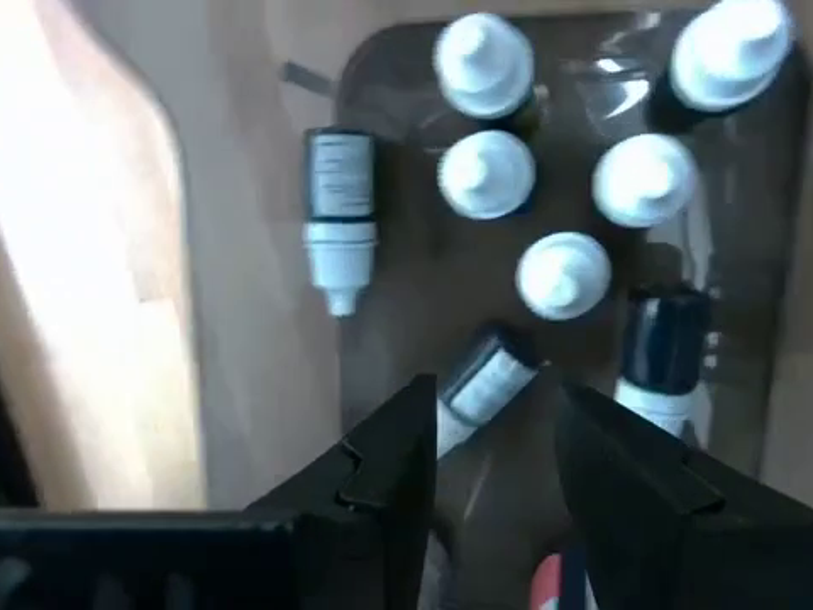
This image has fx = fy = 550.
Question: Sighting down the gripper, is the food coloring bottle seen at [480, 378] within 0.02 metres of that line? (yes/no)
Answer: yes

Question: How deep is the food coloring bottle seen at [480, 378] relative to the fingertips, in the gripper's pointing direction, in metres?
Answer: 0.029 metres

